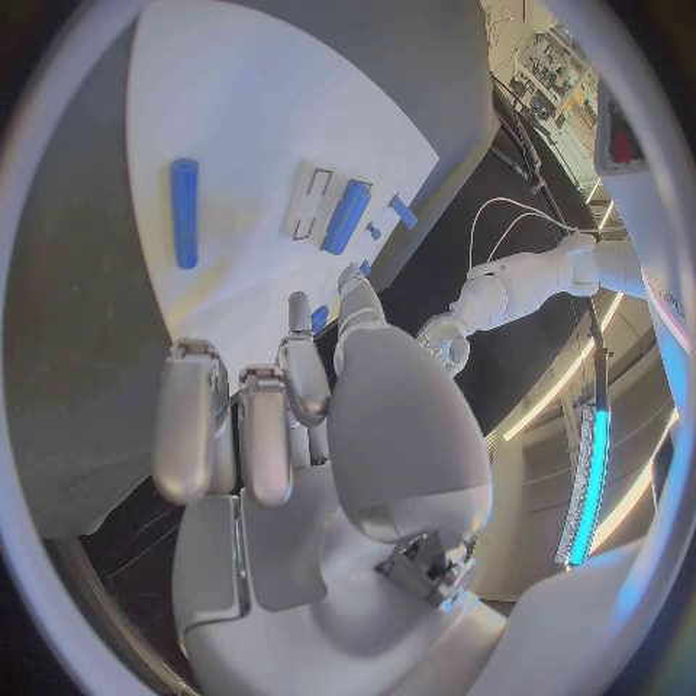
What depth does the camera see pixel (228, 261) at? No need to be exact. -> Seen from the camera, pixel (228, 261) lies at a depth of 13cm.
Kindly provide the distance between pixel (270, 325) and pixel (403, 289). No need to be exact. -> In the real scene, pixel (270, 325) and pixel (403, 289) are separated by 79cm, point to point.
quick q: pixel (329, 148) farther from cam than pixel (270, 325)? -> No
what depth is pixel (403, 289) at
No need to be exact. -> Looking through the camera, pixel (403, 289) is about 91cm away.
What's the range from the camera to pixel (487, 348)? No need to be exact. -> Measured from the camera, pixel (487, 348) is 90cm away.
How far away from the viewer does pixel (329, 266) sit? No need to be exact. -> The range from the camera to pixel (329, 266) is 27cm.
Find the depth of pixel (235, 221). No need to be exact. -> In this image, the depth of pixel (235, 221) is roughly 11cm.
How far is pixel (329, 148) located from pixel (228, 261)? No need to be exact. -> From pixel (329, 148) to pixel (228, 261) it is 11cm.
